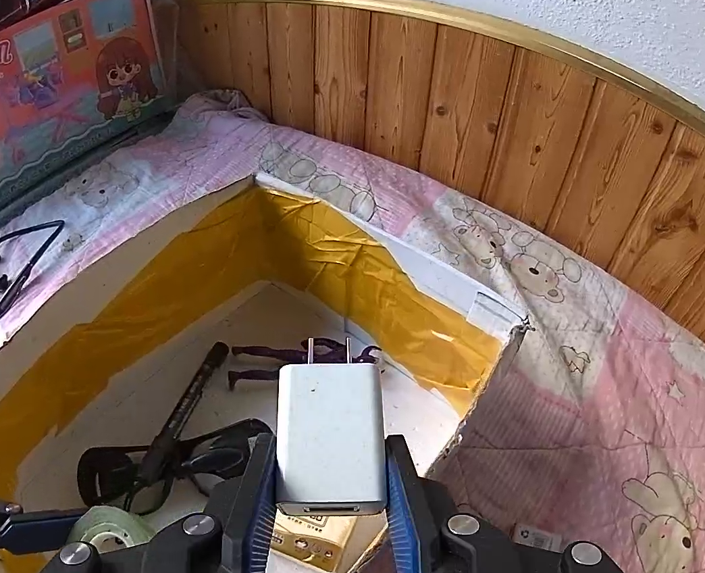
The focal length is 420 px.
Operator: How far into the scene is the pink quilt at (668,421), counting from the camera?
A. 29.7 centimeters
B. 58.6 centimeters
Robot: A
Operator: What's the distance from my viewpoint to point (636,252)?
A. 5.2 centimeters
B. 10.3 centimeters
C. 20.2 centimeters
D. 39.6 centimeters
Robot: D
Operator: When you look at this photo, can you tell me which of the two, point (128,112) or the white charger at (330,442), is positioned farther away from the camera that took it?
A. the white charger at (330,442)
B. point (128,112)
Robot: B
